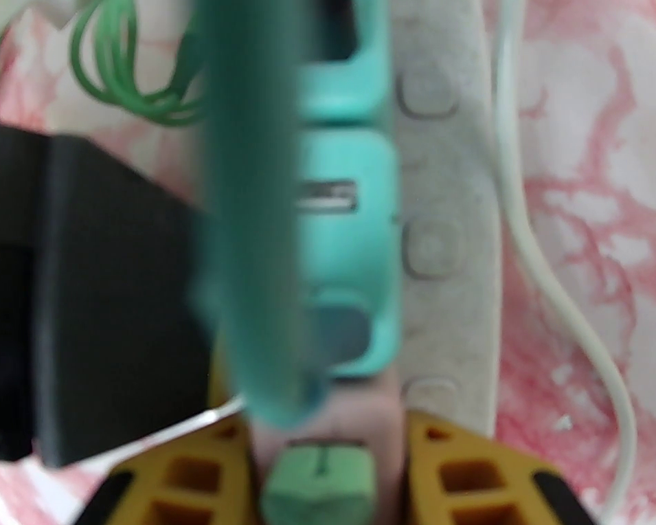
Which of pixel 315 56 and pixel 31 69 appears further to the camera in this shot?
pixel 31 69

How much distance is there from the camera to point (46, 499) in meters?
0.167

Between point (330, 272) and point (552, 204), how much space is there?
0.336 ft

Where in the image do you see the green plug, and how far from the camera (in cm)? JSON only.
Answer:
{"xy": [321, 477], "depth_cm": 6.0}

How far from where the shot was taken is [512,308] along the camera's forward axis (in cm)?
14.0

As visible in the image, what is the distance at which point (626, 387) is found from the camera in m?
0.135

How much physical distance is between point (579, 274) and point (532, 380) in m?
0.039

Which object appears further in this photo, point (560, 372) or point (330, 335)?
point (560, 372)

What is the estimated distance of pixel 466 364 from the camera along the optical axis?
0.112 meters

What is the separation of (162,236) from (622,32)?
175mm

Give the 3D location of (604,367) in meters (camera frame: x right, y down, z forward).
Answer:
(0.096, 0.040, 0.136)

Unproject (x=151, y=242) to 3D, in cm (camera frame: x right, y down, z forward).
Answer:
(-3.0, -0.3, 7.5)

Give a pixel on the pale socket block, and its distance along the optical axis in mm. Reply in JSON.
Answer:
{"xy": [386, 498], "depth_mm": 68}

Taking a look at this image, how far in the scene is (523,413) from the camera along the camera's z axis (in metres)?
0.140

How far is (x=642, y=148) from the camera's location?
13.2 centimetres

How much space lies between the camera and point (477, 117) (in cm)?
11.1

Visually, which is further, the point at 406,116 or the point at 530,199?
the point at 530,199

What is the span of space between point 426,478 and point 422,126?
8.4cm

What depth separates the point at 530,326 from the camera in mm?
140
